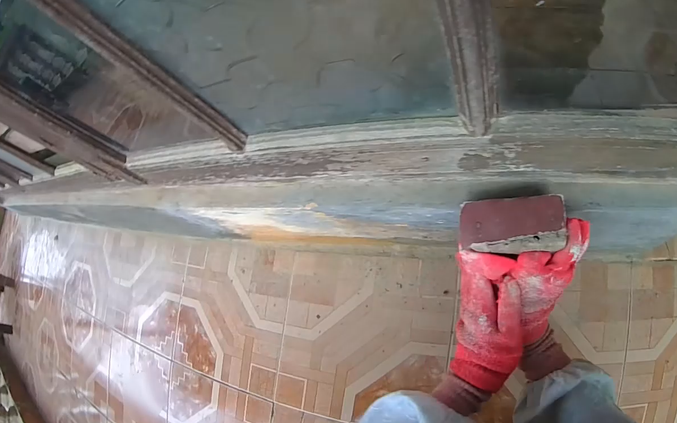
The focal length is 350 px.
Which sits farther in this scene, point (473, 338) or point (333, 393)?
point (333, 393)

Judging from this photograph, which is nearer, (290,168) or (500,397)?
(290,168)

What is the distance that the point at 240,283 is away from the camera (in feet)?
2.27

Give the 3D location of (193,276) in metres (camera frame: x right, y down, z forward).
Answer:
(-0.337, 0.153, 0.753)

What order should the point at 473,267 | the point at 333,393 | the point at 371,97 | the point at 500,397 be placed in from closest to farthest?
the point at 371,97
the point at 473,267
the point at 500,397
the point at 333,393

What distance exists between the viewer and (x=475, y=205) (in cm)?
29.7

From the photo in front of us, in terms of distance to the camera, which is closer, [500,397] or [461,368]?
[461,368]

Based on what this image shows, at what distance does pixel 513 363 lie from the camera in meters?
0.30

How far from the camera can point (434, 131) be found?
0.25 metres

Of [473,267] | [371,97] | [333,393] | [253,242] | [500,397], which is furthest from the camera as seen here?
[253,242]

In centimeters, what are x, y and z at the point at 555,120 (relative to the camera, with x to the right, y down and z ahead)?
(15.3, -6.4, 20.4)

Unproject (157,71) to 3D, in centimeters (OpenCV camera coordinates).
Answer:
(-13.3, -10.2, 21.5)

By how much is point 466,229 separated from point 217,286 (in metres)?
0.58

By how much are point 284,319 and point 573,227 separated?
0.52 metres

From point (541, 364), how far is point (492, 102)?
29.7 centimetres

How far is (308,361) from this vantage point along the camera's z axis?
1.899 ft

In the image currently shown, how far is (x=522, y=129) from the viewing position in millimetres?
219

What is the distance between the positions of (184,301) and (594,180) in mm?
813

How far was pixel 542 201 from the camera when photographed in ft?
0.88

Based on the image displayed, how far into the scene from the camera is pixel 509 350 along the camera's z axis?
29.2cm

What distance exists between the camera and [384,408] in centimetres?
33.8

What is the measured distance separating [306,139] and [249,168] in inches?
3.87

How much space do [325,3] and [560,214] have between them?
0.25m
